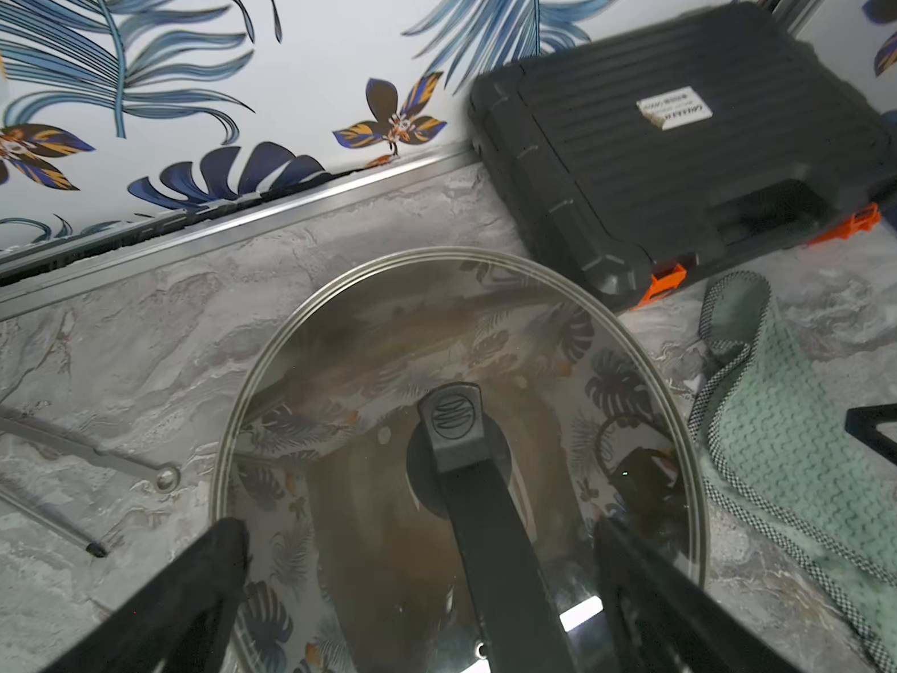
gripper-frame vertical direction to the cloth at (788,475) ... Down.
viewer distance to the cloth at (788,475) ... 32 centimeters.
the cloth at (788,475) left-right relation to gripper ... Right.
